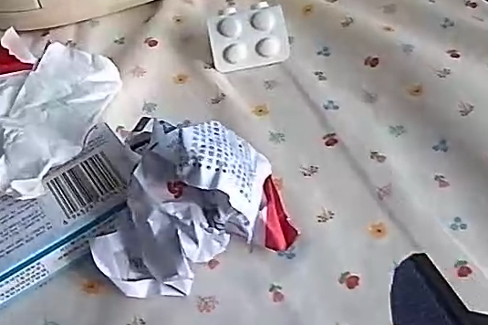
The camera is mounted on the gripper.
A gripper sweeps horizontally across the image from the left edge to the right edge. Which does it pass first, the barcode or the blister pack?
the barcode
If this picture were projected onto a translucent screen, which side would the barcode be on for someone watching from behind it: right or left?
right
